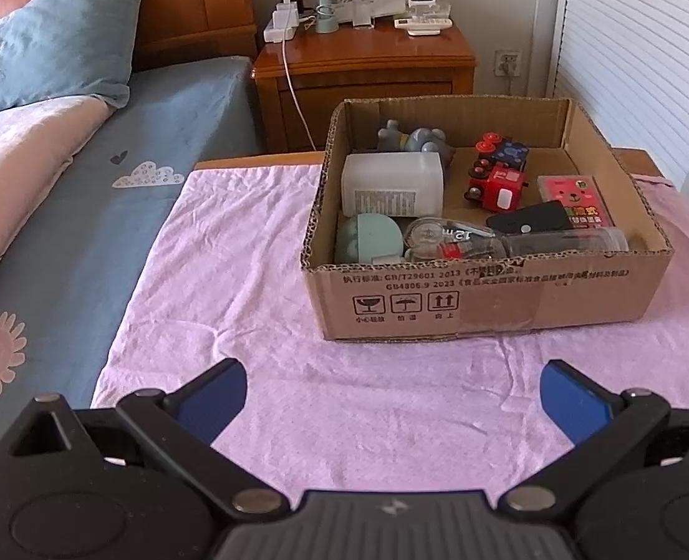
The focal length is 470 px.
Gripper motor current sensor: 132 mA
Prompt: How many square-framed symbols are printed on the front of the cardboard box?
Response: Three symbols.

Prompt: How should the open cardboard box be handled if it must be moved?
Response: It should be kept upright and moved slowly so that the loose items inside do not spill.

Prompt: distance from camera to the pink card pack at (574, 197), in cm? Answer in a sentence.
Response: The distance from the camera to the pink card pack at (574, 197) is 37.0 cm.

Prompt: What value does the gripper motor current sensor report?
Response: 132 mA.

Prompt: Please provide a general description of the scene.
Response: An open cardboard box holding assorted small items, including a red toy and a white container, rests on a surface covered with pink cloth. A bed with blue-grey bedding is on the left, and a wooden nightstand stands in the background. The dark gripper is visible along the lower edge of the view.

